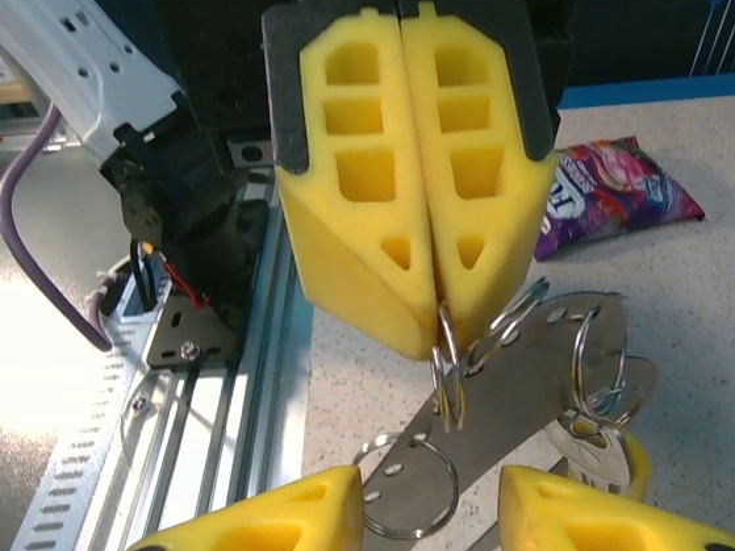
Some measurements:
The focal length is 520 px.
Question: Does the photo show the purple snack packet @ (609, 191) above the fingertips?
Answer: yes

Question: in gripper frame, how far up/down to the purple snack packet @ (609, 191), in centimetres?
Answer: down: 4.4cm

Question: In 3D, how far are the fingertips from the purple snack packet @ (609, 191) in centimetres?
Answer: around 43.0cm

